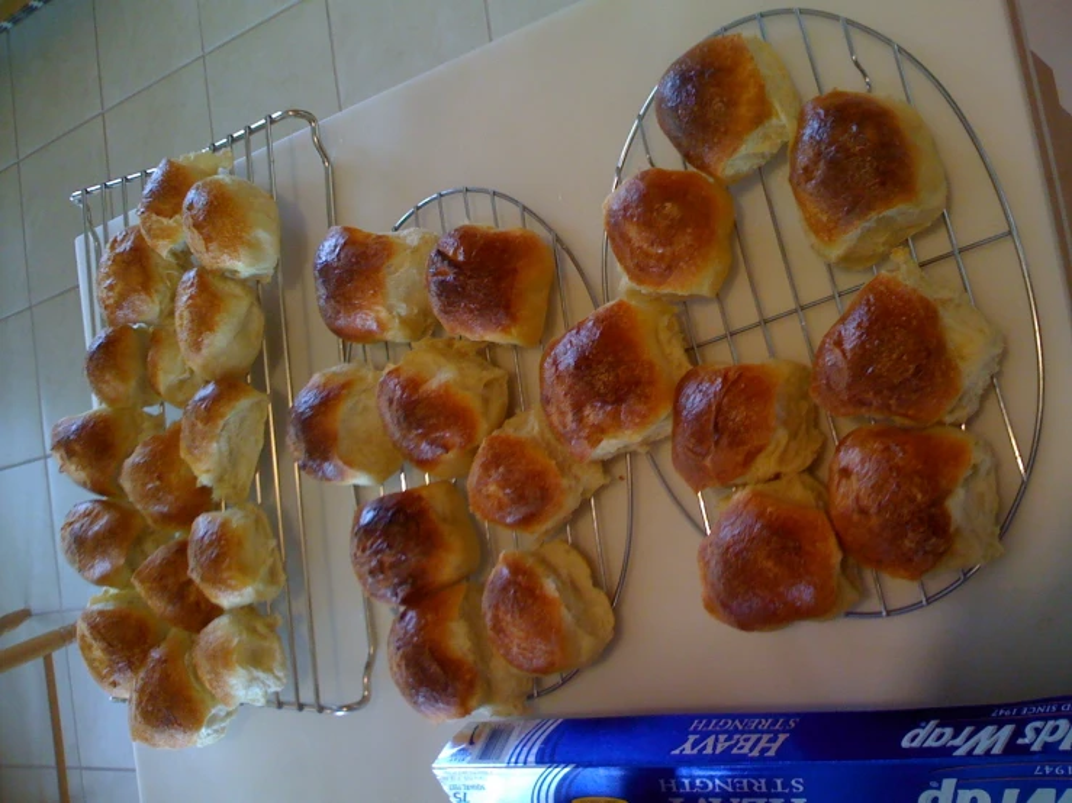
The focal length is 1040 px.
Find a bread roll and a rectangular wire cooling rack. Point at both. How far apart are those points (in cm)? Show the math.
Bread roll: at (907, 352), depth ≈ 46.1 cm
Rectangular wire cooling rack: at (263, 379), depth ≈ 74.6 cm
Difference across the image ≈ 36.1 cm
Depth difference = 74.6 − 46.1 = 28.5 cm
Straight-line distance = √(difference across the image² + depth difference²) = √(36.1² + 28.5²) = 46.0 cm
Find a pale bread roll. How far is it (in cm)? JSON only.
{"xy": [914, 499], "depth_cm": 46.0}
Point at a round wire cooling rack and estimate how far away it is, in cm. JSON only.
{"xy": [824, 292], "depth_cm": 51.8}
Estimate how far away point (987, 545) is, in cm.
46.6
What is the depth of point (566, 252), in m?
0.595
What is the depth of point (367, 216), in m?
0.690
